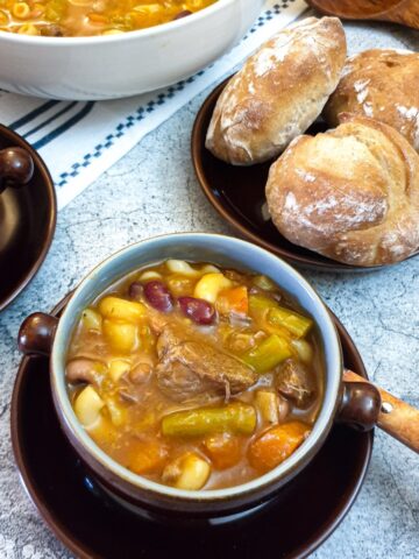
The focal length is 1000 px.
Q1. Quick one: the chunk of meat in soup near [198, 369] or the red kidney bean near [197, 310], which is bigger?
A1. chunk of meat in soup

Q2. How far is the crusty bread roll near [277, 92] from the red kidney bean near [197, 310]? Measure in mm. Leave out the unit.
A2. 158

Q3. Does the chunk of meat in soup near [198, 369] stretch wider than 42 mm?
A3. no

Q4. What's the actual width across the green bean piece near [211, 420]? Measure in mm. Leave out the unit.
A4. 10

